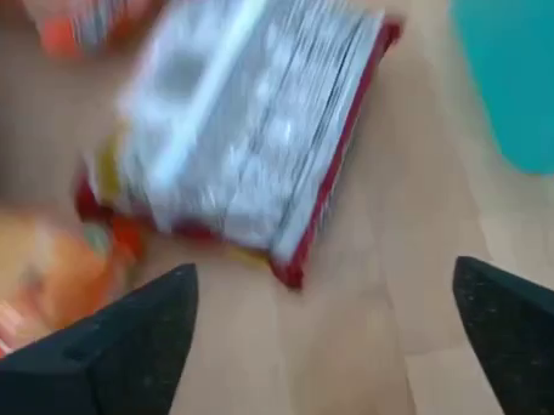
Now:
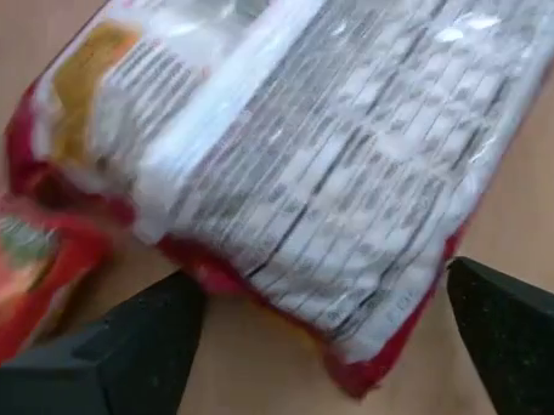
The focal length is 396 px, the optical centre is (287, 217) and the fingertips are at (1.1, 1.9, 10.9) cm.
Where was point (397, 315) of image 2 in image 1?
[299, 228]
